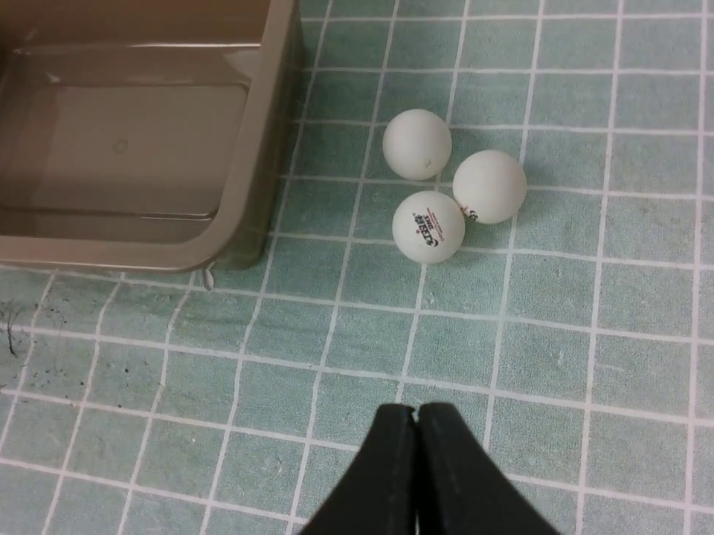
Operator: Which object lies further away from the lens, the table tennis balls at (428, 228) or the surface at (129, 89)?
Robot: surface at (129, 89)
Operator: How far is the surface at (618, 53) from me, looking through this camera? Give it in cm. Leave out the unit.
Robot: 40.5
